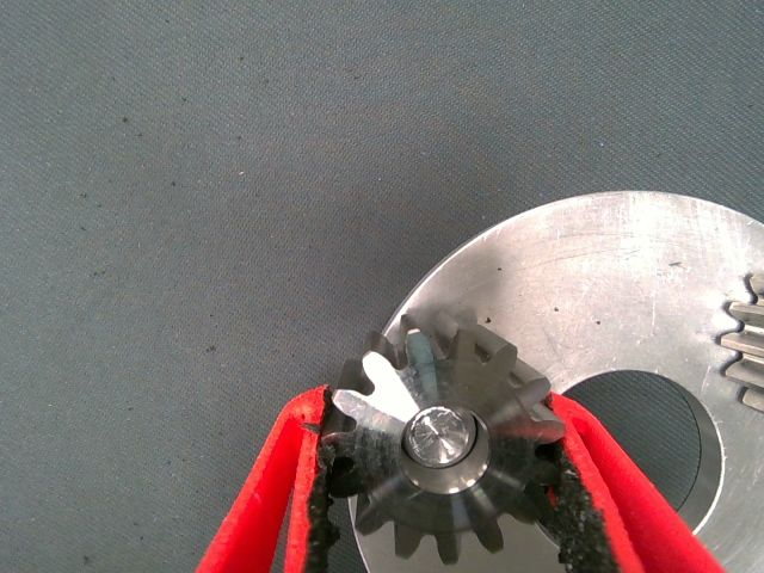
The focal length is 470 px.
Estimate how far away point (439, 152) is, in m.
0.118
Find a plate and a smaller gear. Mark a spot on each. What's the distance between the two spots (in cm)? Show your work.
Plate: at (597, 275), depth ~ 10.9 cm
Smaller gear: at (442, 458), depth ~ 7.8 cm
Offset across the image ~ 5.1 cm
Depth offset = 10.9 - 7.8 = 3.1 cm
Total distance = sqrt(offset across the image**2 + depth offset**2) = sqrt(5.1**2 + 3.1**2) = 6.0 cm
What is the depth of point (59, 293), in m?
0.117
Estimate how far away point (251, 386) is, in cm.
12.1
